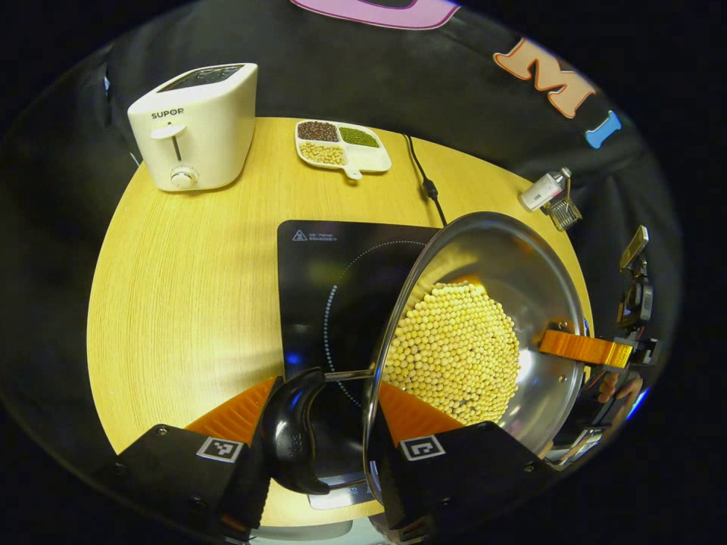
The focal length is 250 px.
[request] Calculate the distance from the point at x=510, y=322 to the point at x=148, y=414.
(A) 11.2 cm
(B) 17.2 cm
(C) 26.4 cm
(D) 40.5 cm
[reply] D
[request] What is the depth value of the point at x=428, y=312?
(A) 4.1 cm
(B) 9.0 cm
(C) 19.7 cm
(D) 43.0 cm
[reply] C
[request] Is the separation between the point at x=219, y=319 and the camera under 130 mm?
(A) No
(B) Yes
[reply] A
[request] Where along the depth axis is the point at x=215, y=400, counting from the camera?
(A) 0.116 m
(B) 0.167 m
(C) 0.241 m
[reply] B
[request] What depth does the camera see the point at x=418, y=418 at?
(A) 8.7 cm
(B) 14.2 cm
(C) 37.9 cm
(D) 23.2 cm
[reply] A
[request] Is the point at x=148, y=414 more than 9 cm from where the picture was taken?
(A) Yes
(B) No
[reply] A
